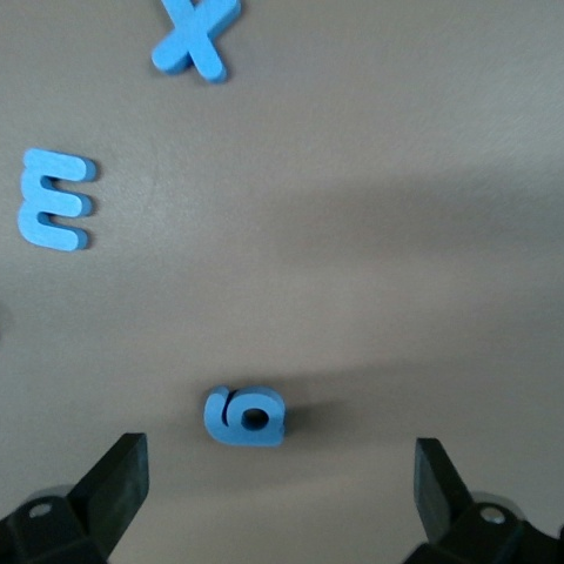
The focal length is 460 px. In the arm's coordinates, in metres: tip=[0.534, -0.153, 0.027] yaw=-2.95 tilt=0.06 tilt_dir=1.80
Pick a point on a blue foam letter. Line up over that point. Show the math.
Blue foam letter: pixel (229, 425)
Where the gripper would land: (285, 425)
Gap right in the image: about -0.023 m
Gap up in the image: about 0.001 m
Image right, in the arm's axes = (cos(yaw), sin(yaw)) = (cos(-2.95), sin(-2.95)) = (-0.982, -0.190)
Image up, in the arm's axes = (-sin(yaw), cos(yaw)) = (0.190, -0.982)
Move = gap right * image right + gap up * image up = -0.023 * (-0.982, -0.190) + 0.001 * (0.190, -0.982) = (0.023, 0.003) m
New position = tip + move = (0.534, -0.153) + (0.023, 0.003) = (0.557, -0.150) m
Length of the move = sqrt(0.023^2 + 0.003^2) = 0.023 m
Already lined up (within 0.02 m)? 0.023 >= 0.02, so no
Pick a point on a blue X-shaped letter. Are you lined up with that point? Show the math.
Blue X-shaped letter: pixel (201, 22)
Where the gripper would land: (285, 425)
Gap right in the image: about -0.026 m
Gap up in the image: about 0.157 m
Image right, in the arm's axes = (cos(yaw), sin(yaw)) = (cos(-2.95), sin(-2.95)) = (-0.982, -0.190)
Image up, in the arm's axes = (-sin(yaw), cos(yaw)) = (0.190, -0.982)
Move = gap right * image right + gap up * image up = -0.026 * (-0.982, -0.190) + 0.157 * (0.190, -0.982) = (0.055, -0.149) m
New position = tip + move = (0.534, -0.153) + (0.055, -0.149) = (0.589, -0.302) m
Length of the move = sqrt(0.055^2 + (-0.149)^2) = 0.159 m
Lined up (within 0.02 m)? 0.159 >= 0.02, so no
